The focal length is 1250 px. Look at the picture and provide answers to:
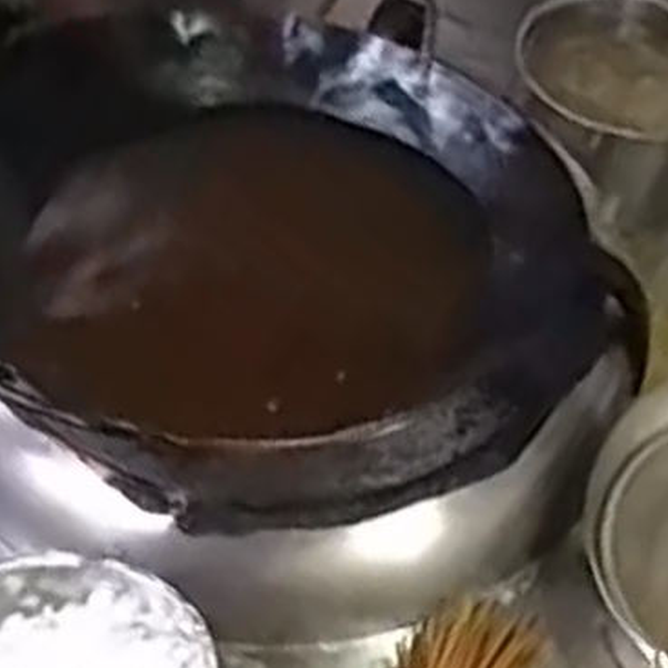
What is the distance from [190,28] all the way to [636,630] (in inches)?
22.92

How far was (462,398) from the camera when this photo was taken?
82.5 centimetres

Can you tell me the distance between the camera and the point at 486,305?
0.83 meters

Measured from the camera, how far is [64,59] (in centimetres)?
100.4

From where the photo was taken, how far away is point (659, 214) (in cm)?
118.8

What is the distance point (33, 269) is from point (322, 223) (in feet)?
0.67

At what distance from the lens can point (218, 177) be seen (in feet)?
3.10

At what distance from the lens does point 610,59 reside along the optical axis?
1126 mm

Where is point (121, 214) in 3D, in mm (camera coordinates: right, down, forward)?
(-151, -83, 909)

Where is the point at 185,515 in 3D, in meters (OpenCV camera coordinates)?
(-0.097, 0.119, 0.812)

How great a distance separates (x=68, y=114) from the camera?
1.02 metres

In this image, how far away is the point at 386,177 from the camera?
37.03 inches

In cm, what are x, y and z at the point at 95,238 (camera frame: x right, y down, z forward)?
(-16.6, -6.5, 89.4)

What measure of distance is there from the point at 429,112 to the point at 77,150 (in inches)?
11.18

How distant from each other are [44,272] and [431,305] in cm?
26.6

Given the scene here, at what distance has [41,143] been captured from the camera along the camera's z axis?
1.01 meters
